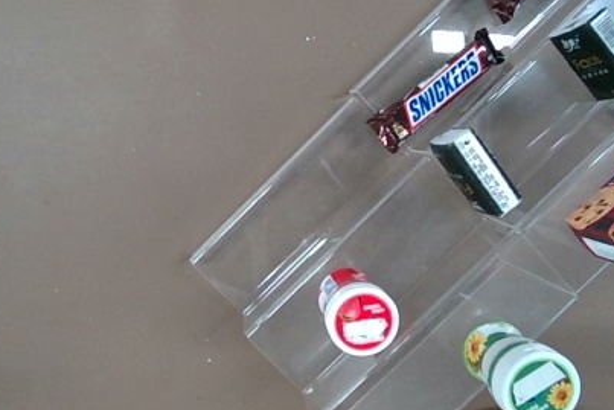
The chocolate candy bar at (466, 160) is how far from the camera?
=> Somewhere near 45.0 centimetres.
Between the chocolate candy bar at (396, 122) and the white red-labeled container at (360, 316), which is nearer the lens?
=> Pretty sure it's the white red-labeled container.
